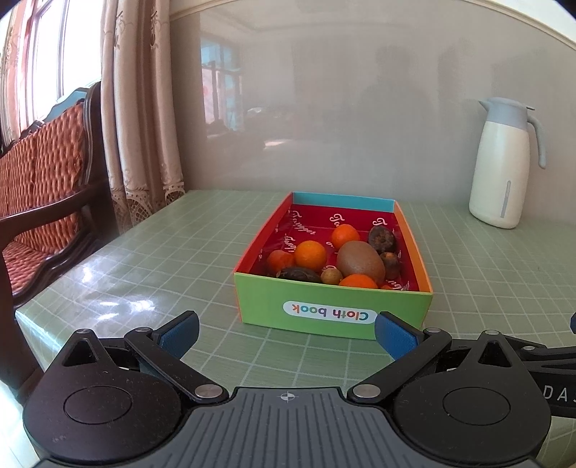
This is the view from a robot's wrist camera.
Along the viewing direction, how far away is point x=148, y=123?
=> Around 58.2cm.
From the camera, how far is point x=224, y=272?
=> Its depth is about 32.6cm.
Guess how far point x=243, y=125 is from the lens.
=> It's 61.6cm away.
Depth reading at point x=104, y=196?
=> The camera is 63.5cm from point x=104, y=196.
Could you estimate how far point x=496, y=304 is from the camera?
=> It's 24.4cm away.
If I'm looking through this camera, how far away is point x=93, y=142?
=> Maybe 59.4cm.
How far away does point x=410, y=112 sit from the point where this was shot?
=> 49.8cm from the camera.
